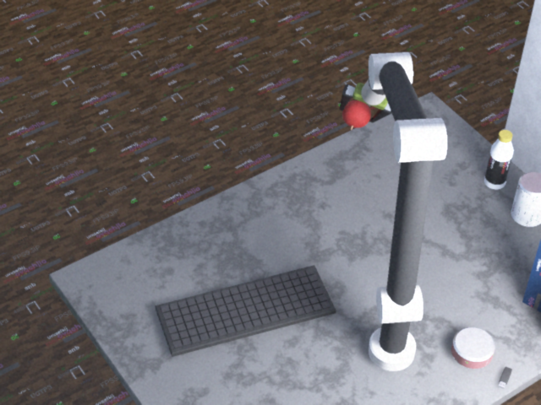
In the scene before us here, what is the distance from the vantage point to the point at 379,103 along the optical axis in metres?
2.477

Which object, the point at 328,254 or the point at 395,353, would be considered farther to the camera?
the point at 328,254

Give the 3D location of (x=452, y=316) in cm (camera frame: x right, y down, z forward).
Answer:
(38.4, 24.2, 244.2)

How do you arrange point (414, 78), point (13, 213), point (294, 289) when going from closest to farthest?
point (294, 289)
point (13, 213)
point (414, 78)

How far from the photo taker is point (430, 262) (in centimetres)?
254.1

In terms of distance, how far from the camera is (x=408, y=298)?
86.91 inches

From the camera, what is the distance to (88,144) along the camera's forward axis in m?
4.050

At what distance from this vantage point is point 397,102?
2104 mm

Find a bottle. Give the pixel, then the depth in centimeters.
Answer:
(500, 161), 262.8 centimeters

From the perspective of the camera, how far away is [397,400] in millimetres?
2299

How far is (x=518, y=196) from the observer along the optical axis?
257.3 cm

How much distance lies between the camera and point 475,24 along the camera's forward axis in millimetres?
4542

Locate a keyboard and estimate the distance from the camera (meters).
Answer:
[243, 310], 2.421 meters

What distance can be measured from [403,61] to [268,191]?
516 millimetres

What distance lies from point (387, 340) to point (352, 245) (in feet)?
1.068

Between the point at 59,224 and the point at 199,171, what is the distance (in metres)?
0.514

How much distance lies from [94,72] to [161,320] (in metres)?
2.087

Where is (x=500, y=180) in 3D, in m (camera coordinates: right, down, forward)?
(0.532, -0.052, 2.673)
